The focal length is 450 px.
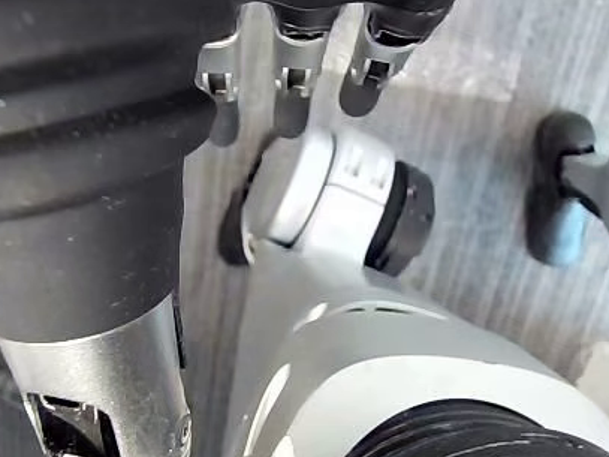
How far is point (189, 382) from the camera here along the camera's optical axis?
661 mm

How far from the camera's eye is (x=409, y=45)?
0.502 ft

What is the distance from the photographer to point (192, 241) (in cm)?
60.7

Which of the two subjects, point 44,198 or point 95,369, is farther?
point 95,369

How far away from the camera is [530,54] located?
0.592m

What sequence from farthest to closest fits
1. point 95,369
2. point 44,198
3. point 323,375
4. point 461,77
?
point 461,77
point 323,375
point 95,369
point 44,198

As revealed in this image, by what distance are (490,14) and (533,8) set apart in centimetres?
5.0

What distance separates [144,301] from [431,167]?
1.925ft

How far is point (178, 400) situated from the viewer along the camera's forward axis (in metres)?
0.083

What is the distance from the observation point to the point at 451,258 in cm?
64.8

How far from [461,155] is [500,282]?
0.188 m

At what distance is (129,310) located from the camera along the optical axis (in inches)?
2.55

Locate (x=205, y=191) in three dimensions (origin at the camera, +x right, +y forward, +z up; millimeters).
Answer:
(-132, 592, 50)

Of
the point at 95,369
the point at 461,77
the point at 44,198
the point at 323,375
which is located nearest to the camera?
the point at 44,198

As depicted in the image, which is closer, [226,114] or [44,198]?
[44,198]

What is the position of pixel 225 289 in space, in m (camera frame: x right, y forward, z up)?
(-0.112, 0.628, -0.087)

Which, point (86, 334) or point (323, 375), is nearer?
point (86, 334)

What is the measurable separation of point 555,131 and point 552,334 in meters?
0.288

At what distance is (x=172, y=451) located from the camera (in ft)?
0.277

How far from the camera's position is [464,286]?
0.660m

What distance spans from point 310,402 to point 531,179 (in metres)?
0.568

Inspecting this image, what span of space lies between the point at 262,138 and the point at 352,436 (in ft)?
1.559

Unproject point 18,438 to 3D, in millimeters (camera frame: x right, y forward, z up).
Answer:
(-452, 659, -334)
